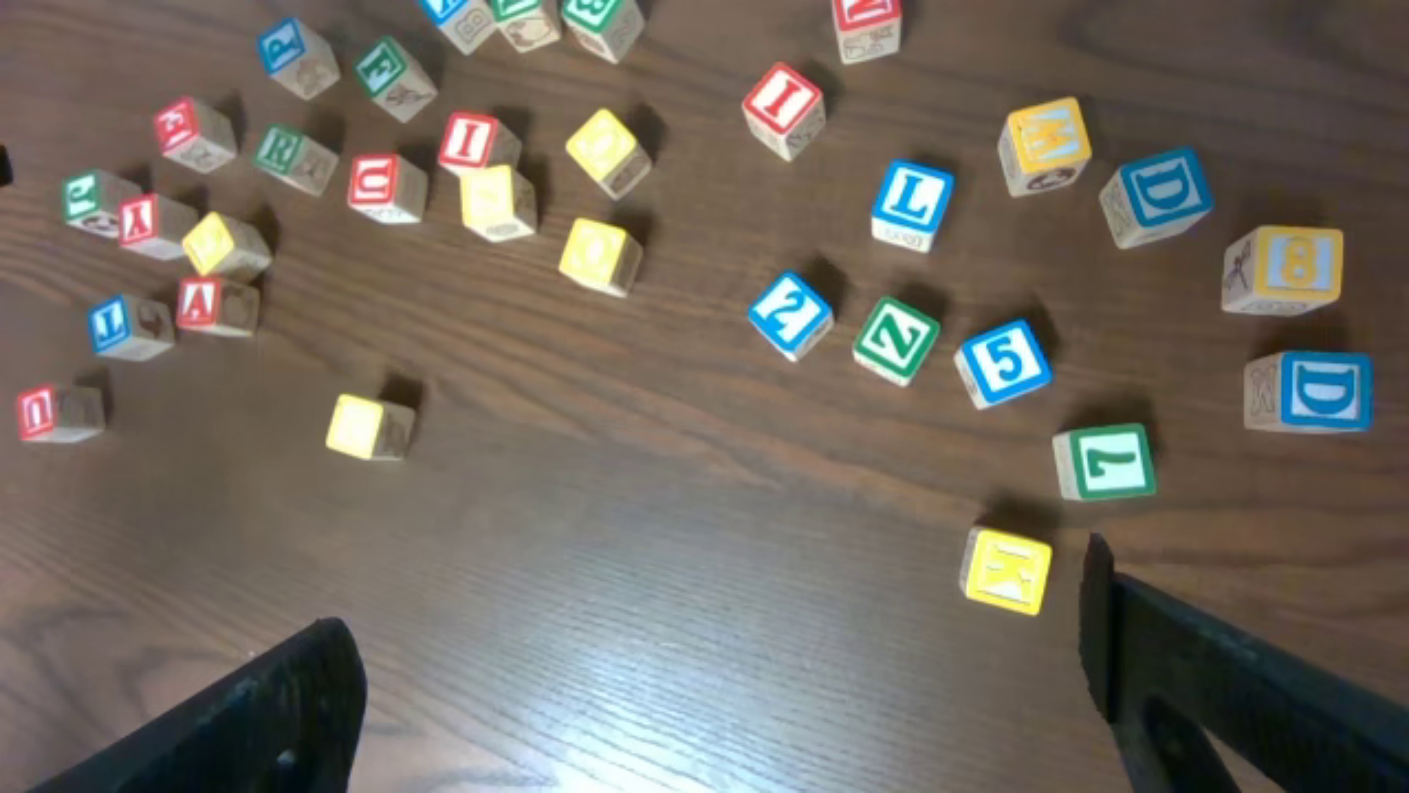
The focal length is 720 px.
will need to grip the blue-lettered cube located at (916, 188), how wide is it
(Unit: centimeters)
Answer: 3.1 centimeters.
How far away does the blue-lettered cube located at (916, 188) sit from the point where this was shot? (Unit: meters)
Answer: 0.331 meters.
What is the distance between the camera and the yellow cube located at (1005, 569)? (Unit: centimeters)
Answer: 30.4 centimeters.
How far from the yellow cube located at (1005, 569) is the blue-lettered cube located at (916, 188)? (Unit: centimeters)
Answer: 17.5 centimeters.
